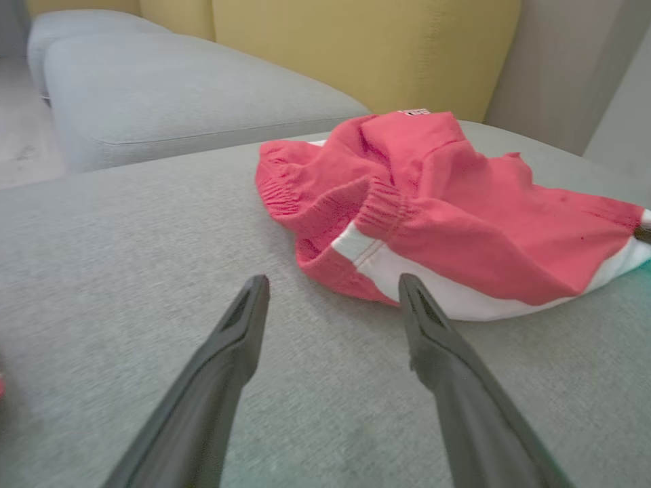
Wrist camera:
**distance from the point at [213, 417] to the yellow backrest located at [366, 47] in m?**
0.837

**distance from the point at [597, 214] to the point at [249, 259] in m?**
0.287

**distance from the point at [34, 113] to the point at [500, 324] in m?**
1.971

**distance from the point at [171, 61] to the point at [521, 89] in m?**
0.815

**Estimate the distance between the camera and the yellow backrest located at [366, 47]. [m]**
0.746

